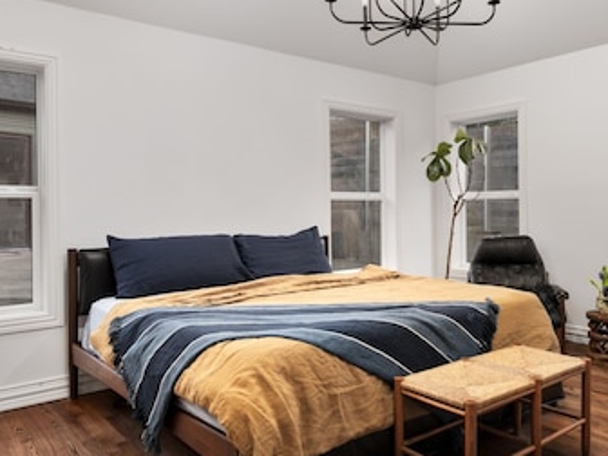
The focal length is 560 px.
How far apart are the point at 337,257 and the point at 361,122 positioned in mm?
1343

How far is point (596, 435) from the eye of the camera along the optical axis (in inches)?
110

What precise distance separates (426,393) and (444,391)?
74 mm

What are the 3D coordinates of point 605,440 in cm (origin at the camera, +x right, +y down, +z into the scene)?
(152, 107, 271)

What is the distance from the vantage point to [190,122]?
423cm

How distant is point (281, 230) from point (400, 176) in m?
1.48

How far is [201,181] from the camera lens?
429cm

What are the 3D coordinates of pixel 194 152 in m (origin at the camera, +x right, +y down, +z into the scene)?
(-0.79, -0.56, 4.26)

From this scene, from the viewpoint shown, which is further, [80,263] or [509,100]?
[509,100]

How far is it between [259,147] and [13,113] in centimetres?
168

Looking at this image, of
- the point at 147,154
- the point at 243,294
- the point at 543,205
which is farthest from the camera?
the point at 543,205

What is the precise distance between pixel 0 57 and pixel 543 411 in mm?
3759

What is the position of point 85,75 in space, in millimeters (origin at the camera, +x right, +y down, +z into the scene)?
(-1387, -995, 3800)

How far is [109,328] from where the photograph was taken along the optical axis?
307 centimetres

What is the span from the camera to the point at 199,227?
14.1 ft

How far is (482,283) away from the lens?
4.73m

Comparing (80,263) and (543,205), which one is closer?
(80,263)

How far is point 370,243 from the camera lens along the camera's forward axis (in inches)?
218

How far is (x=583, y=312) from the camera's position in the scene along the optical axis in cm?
455

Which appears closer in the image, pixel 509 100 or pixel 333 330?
pixel 333 330

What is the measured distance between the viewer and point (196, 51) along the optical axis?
4.25 m

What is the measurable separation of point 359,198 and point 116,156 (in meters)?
2.29

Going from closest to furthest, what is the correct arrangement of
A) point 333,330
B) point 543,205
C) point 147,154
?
1. point 333,330
2. point 147,154
3. point 543,205
